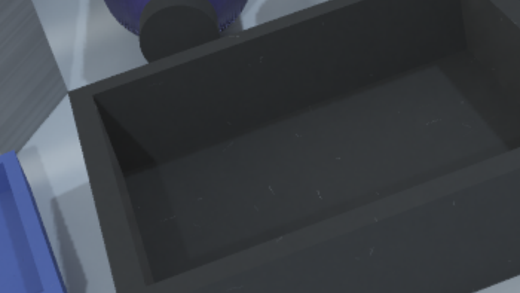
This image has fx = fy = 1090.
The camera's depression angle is 35°.
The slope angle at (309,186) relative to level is 0°.
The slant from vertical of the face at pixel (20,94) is 0°.
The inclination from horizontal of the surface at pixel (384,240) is 90°.
